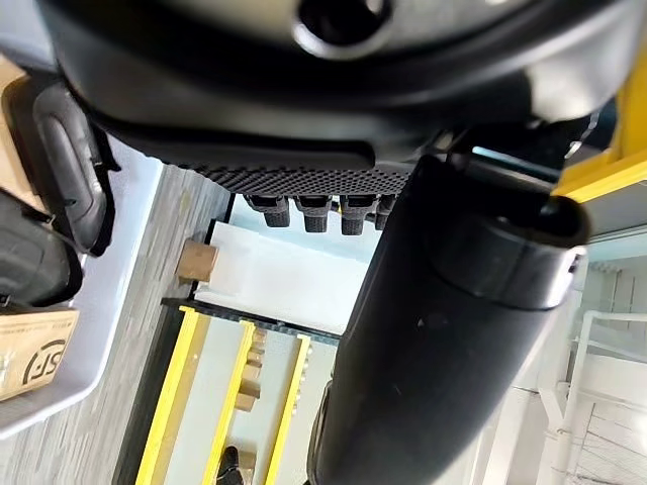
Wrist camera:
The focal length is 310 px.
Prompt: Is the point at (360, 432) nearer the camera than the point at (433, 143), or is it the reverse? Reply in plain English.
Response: That would be the point at (433, 143).

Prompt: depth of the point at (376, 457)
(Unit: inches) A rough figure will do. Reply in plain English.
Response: It's 3 inches away.

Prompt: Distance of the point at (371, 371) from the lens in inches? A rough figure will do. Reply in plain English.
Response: I'd estimate 3 inches.

